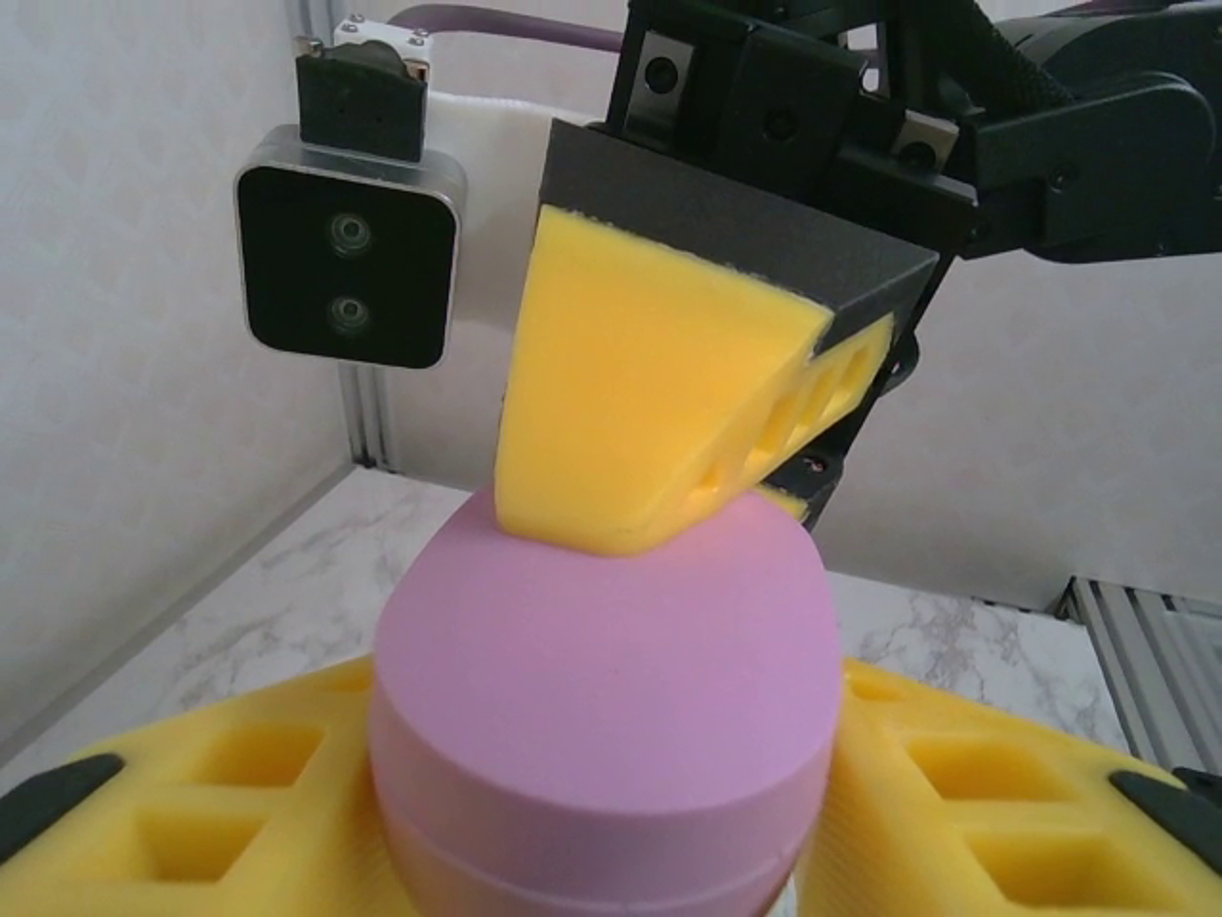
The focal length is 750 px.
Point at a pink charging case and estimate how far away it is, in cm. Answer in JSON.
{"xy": [600, 730], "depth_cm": 5.2}
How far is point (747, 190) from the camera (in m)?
0.103
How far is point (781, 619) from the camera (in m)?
0.066
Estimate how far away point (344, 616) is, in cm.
59.5
